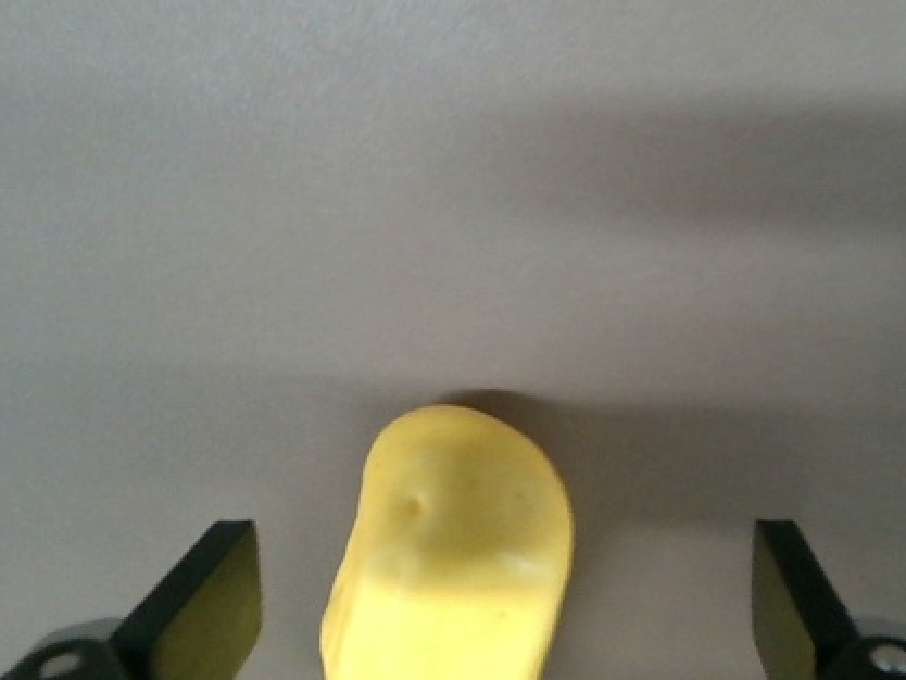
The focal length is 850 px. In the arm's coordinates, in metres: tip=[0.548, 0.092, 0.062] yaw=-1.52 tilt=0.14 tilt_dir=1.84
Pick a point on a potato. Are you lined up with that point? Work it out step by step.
Potato: at (450, 583)
Spot straight below the gripper: (530, 521)
Gap right in the image ~ -0.017 m
Gap up in the image ~ -0.010 m
Image right, in the arm's axes = (cos(yaw), sin(yaw)) = (cos(-1.52), sin(-1.52)) = (0.051, -0.999)
Image up, in the arm's axes = (-sin(yaw), cos(yaw)) = (0.999, 0.051)
Move = gap right * image right + gap up * image up = -0.017 * (0.051, -0.999) + (-0.010) * (0.999, 0.051) = (-0.011, 0.016) m
Target = tip + move = (0.548, 0.092) + (-0.011, 0.016) = (0.537, 0.108) m
Length of the move = sqrt((-0.011)**2 + 0.016**2) = 0.019 m
Lined up (within 0.02 m)? 0.019 < 0.02, so yes
